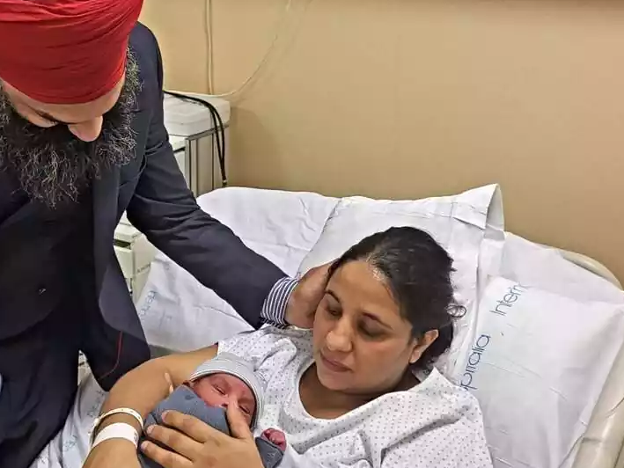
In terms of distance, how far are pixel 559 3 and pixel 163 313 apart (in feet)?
3.45

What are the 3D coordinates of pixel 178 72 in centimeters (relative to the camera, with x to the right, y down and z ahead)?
(-37, -45, 226)

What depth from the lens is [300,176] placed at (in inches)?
85.7

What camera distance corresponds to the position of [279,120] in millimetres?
2144

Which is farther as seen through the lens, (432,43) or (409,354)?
(432,43)

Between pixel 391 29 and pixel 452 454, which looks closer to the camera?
pixel 452 454

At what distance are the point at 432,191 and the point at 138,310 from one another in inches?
29.5

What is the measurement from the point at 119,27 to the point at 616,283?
1.15 m

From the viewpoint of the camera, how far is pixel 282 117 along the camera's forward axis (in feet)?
7.01

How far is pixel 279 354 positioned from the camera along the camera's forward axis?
1.44 metres

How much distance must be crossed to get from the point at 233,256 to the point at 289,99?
749mm

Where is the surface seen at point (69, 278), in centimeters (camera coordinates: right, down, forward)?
(-41, 8, 139)

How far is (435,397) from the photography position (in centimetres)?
132

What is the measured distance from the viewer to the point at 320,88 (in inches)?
80.8

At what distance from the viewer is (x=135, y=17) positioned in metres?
1.00

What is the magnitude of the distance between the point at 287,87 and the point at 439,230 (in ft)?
2.09

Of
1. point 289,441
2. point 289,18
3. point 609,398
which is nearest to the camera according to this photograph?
point 609,398

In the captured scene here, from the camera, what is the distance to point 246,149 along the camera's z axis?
222 centimetres

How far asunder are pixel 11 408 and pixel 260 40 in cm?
113

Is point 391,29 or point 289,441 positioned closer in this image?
point 289,441

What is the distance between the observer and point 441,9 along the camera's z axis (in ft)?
6.09

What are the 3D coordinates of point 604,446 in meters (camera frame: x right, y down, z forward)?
(0.35, 0.26, 1.05)

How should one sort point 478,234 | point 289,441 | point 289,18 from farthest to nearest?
point 289,18, point 478,234, point 289,441
